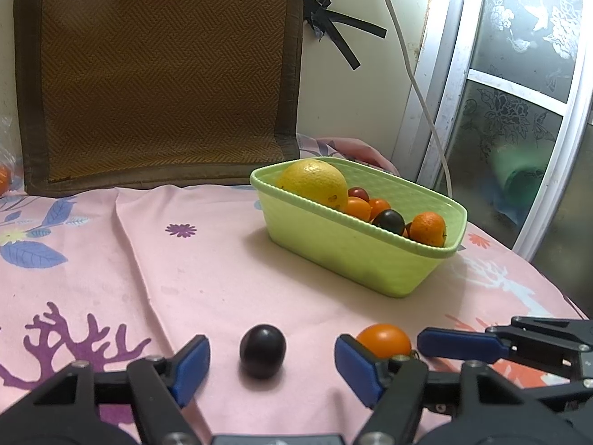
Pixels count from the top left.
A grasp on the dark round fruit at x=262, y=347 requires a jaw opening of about 0.8 inches.
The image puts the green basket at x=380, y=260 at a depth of 8.6 inches.
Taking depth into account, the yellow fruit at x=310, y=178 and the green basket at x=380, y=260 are 3.3 inches apart.
